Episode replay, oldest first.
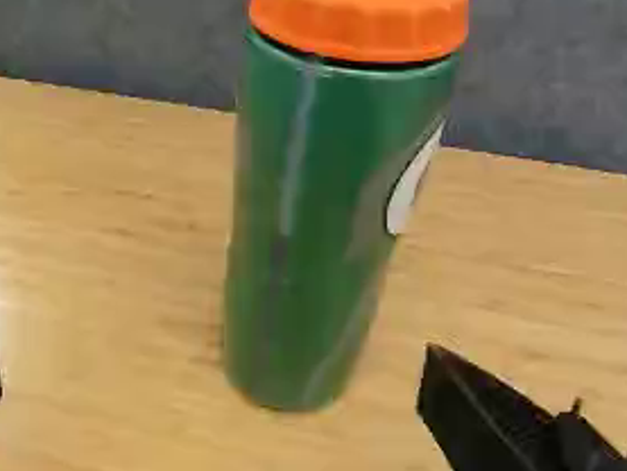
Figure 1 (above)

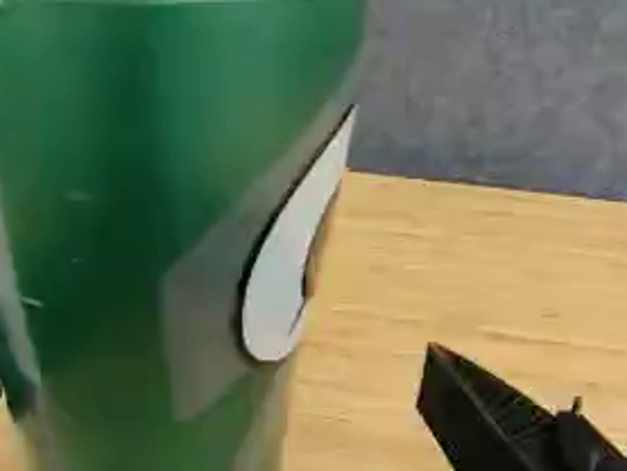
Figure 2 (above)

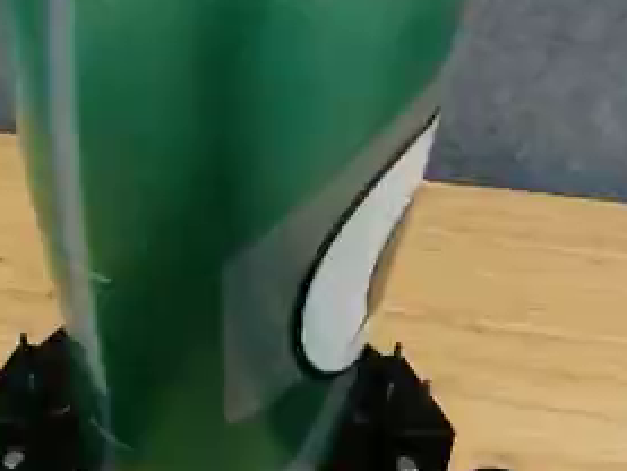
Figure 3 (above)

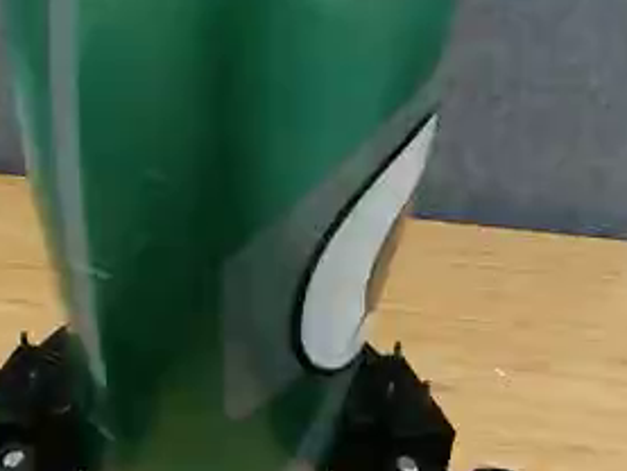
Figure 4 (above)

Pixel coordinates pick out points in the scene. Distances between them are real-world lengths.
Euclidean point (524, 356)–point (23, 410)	0.383 metres
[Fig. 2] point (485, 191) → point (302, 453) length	0.257 metres
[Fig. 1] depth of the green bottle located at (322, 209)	0.194 metres
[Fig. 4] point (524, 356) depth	0.432 metres
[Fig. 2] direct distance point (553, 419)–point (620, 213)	0.303 metres
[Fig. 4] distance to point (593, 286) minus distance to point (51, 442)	0.402 metres
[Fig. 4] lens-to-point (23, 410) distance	0.121 metres
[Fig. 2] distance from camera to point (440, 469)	0.223 metres
